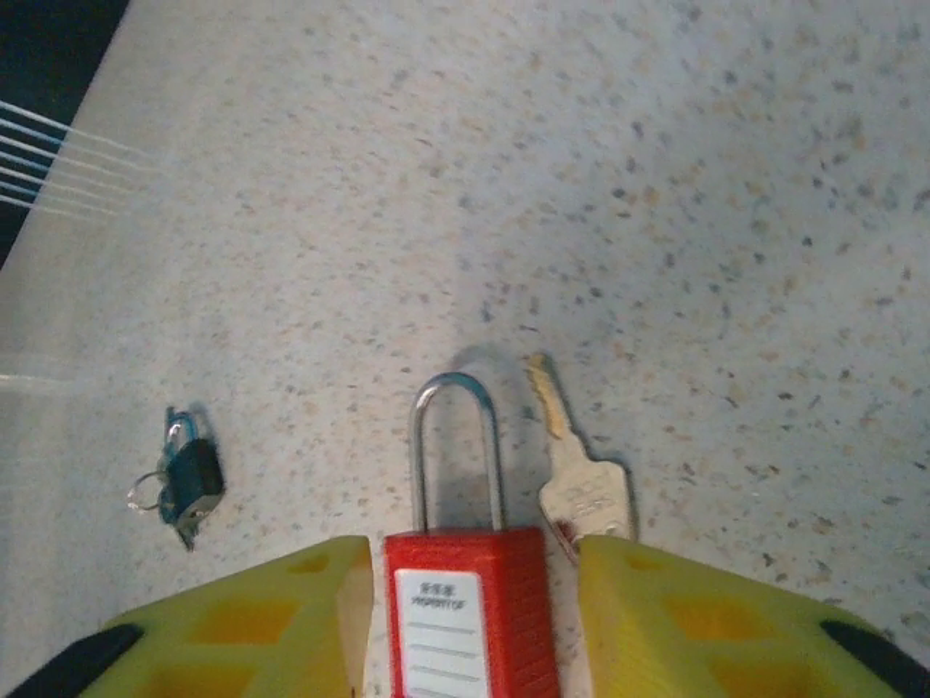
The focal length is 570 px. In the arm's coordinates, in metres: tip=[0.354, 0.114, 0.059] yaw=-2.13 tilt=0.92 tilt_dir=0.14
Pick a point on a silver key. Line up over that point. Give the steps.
Silver key: pixel (581, 487)
Spot straight below the gripper: (614, 537)
Error right in the image ≈ -0.007 m
Error up in the image ≈ 0.011 m
Image right, in the arm's axes = (cos(yaw), sin(yaw)) = (cos(-2.13), sin(-2.13)) = (-0.531, -0.848)
Image up, in the arm's axes = (-sin(yaw), cos(yaw)) = (0.848, -0.531)
Move = error right × image right + error up × image up = -0.007 × (-0.531, -0.848) + 0.011 × (0.848, -0.531) = (0.013, 0.000) m
Target = tip + move = (0.354, 0.114) + (0.013, 0.000) = (0.367, 0.114) m
Distance to move = √(0.013² + 0.000²) = 0.013 m
Lined up before moving (within 0.02 m)? 0.013 < 0.02, so yes
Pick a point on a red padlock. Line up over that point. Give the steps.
Red padlock: pixel (468, 618)
Spot straight below the gripper: (614, 537)
Error right in the image ≈ -0.027 m
Error up in the image ≈ -0.017 m
Image right, in the arm's axes = (cos(yaw), sin(yaw)) = (cos(-2.13), sin(-2.13)) = (-0.531, -0.848)
Image up, in the arm's axes = (-sin(yaw), cos(yaw)) = (0.848, -0.531)
Move = error right × image right + error up × image up = -0.027 × (-0.531, -0.848) + (-0.017) × (0.848, -0.531) = (0.000, 0.032) m
Target = tip + move = (0.354, 0.114) + (0.000, 0.032) = (0.354, 0.146) m
Distance to move = √(0.000² + 0.032²) = 0.032 m
Lined up before moving (within 0.02 m)? 0.032 ≥ 0.02, so no
